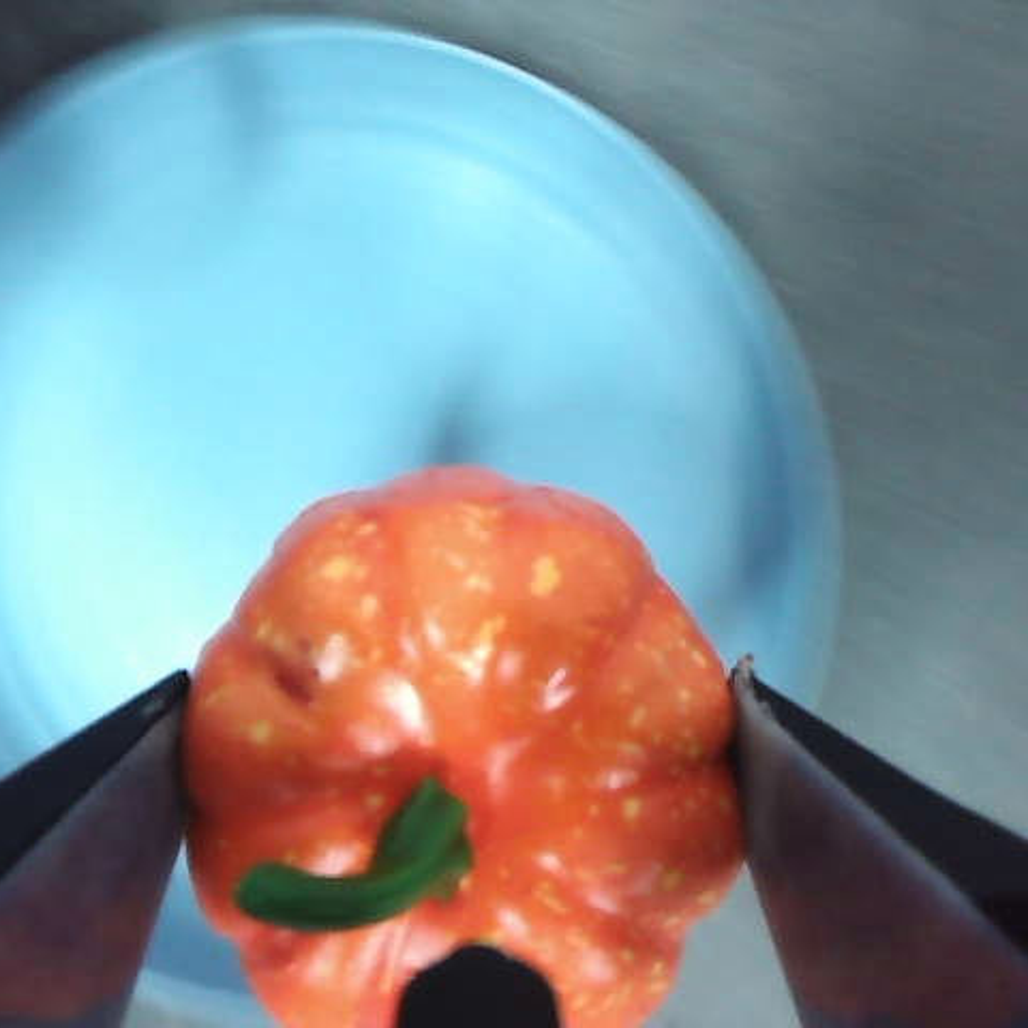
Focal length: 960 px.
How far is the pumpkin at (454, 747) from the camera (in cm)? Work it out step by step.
Physical size ≈ 6.5 cm
Edges: (187, 747), (727, 747)
Apparent size = 727 − 187 = 540 px
Distance = focal length × physical size ÷ apparent size = 960 × 6.5 ÷ 540 = 11.6 cm
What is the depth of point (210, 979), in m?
0.201
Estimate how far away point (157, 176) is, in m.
0.212
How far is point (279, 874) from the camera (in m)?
0.095
